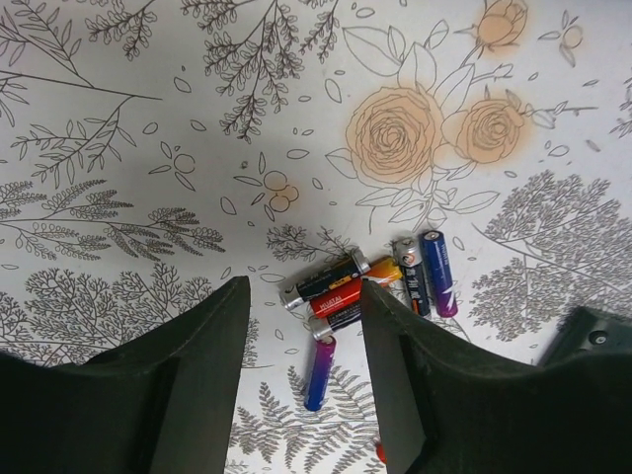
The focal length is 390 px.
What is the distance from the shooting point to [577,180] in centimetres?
17.0

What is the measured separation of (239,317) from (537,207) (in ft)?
0.462

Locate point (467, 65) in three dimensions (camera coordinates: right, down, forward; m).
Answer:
(0.061, -0.067, 0.148)

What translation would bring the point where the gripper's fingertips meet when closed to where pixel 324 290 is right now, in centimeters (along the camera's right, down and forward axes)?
(0.8, 0.4, 2.2)

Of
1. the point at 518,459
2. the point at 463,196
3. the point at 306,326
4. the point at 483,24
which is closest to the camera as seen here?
the point at 518,459

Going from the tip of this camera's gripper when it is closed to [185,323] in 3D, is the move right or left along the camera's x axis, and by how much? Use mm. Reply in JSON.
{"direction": "left", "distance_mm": 29}

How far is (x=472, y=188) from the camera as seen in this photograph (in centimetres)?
16.8

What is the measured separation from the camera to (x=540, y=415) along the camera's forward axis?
40 millimetres

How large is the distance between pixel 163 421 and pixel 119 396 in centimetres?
1.7

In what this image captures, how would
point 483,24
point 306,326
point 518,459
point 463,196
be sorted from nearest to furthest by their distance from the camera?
point 518,459 → point 483,24 → point 463,196 → point 306,326

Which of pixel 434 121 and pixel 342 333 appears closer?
pixel 434 121

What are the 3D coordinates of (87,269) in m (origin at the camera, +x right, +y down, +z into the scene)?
(-0.097, 0.013, 0.169)

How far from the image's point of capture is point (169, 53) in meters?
0.138

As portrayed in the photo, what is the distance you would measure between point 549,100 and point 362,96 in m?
0.077

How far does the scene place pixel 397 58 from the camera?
0.475ft

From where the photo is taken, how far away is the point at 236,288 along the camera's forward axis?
12.5 cm

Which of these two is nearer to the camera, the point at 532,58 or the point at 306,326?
the point at 532,58

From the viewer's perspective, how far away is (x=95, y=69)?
0.138 metres

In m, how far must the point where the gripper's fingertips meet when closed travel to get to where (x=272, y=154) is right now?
0.054

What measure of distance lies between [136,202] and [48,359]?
0.096 meters

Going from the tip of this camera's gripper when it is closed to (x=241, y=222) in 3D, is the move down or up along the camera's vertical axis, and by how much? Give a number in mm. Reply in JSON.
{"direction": "up", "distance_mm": 26}

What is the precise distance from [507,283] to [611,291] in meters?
0.059

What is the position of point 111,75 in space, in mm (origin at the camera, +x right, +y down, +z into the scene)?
(-72, -60, 139)

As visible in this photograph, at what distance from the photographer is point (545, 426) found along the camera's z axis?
39 millimetres

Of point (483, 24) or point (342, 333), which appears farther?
point (342, 333)

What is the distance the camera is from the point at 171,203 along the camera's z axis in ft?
0.525

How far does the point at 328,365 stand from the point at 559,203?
0.131 metres
